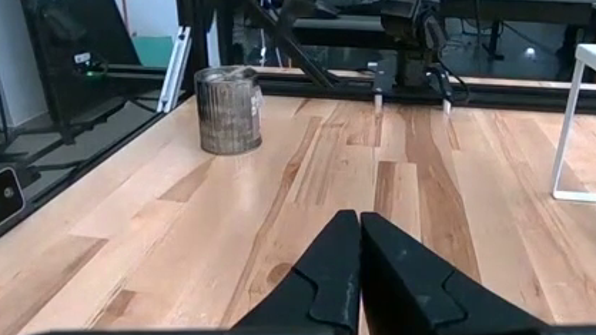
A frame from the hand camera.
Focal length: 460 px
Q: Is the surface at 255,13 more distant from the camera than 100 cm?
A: No
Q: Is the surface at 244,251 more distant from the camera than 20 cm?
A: Yes
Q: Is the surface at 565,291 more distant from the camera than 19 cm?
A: Yes
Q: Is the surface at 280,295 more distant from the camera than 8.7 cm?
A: No
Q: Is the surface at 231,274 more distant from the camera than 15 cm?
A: Yes
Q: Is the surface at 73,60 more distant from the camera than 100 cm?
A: No
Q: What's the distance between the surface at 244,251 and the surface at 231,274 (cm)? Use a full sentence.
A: The real-world distance between the surface at 244,251 and the surface at 231,274 is approximately 3.0 cm.
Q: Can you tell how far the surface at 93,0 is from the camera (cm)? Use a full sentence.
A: From the viewpoint of this photo, the surface at 93,0 is 225.3 cm away.
